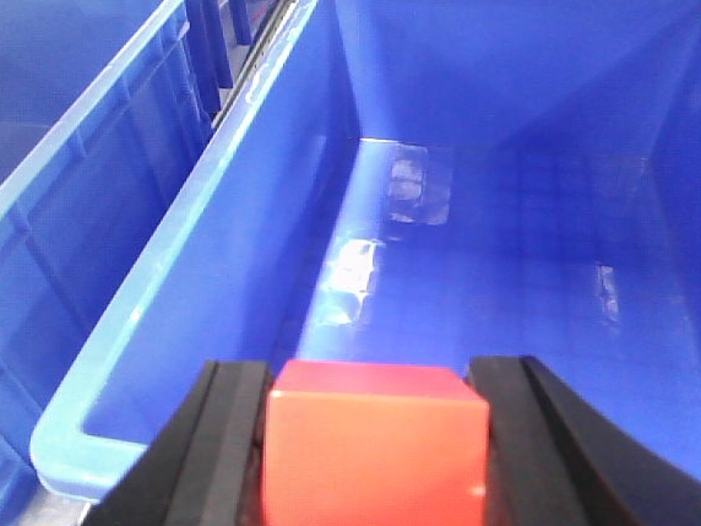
[INFO] the point at (331, 237) z distance from camera: 21.0 inches
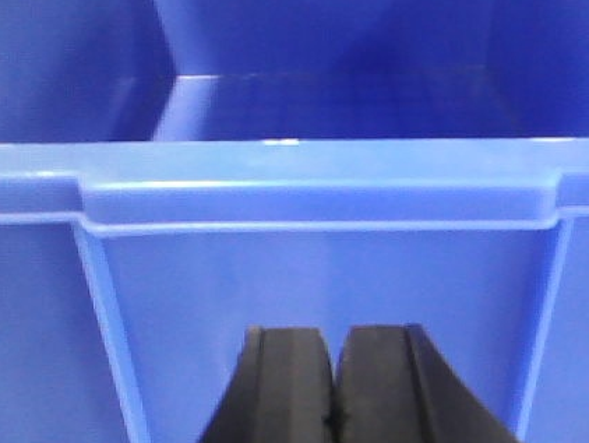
[INFO] the crate @ (332, 222) z distance from camera: 7.4 inches
